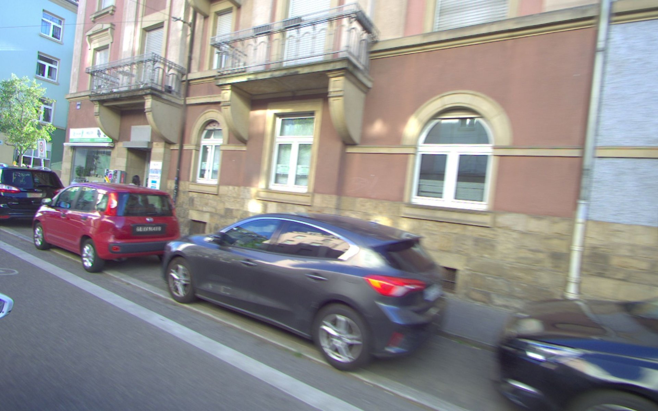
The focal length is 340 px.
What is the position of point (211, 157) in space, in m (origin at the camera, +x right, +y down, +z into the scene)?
(-3.82, -1.76, 10.83)

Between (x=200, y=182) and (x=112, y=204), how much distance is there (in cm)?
516

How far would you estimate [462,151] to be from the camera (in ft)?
22.4

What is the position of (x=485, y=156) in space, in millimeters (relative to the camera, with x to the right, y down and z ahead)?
(3029, -1099, 6605)

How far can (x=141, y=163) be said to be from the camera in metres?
13.1

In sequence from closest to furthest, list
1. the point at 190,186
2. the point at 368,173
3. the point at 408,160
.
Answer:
the point at 408,160
the point at 368,173
the point at 190,186

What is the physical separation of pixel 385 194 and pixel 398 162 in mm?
715

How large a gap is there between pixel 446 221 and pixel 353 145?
2676mm

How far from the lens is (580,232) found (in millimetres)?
5573

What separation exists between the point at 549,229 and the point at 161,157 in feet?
36.9

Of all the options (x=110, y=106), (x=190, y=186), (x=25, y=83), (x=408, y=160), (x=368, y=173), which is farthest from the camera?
(x=25, y=83)

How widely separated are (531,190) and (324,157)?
4266 mm

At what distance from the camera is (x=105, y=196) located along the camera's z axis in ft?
19.7

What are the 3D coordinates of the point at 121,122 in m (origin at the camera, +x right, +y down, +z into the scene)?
(-7.97, -3.38, 12.86)

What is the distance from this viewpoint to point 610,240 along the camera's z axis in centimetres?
535

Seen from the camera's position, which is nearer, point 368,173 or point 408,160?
point 408,160

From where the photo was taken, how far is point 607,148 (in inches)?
213

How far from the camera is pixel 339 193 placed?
7901mm

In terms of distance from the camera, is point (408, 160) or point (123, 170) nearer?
point (408, 160)

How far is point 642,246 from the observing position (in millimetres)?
5145

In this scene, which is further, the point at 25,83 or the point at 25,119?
the point at 25,83

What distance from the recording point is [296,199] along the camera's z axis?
8292mm

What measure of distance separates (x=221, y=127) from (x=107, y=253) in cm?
551
